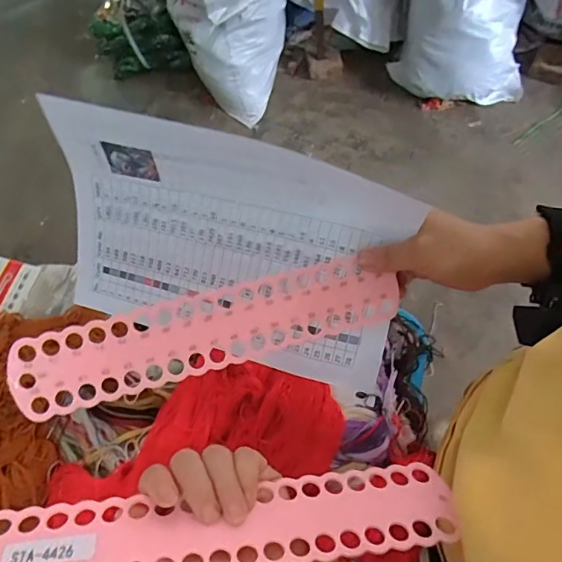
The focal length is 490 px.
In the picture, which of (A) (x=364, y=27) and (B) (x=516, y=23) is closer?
(B) (x=516, y=23)

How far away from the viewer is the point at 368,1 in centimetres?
231.5

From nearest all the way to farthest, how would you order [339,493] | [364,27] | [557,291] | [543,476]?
[543,476]
[339,493]
[557,291]
[364,27]

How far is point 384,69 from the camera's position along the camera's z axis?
2.23 metres

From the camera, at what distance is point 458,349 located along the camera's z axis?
1.40 m

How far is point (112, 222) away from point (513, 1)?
6.216ft

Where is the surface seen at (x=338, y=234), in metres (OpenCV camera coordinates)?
(0.047, -0.038, 0.405)

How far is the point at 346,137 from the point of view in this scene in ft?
6.97

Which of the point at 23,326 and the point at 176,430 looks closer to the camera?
the point at 176,430

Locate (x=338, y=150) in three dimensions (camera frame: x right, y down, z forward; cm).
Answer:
(23.9, -54.5, 206.4)

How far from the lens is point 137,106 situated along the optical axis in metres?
2.48

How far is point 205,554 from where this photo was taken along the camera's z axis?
0.29 meters

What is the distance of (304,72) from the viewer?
235.6 cm

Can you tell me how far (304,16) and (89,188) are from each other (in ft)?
7.01

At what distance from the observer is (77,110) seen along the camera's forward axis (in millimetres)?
372

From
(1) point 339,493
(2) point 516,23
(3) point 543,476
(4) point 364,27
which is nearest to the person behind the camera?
(3) point 543,476

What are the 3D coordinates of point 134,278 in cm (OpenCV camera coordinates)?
(-13.9, -0.2, 46.8)

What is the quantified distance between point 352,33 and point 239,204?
2.11 m

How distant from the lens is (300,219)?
1.360 feet

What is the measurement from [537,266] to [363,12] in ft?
7.29

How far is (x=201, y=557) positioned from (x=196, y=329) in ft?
0.49

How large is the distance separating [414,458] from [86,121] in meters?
0.43

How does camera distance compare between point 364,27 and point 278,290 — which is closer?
point 278,290
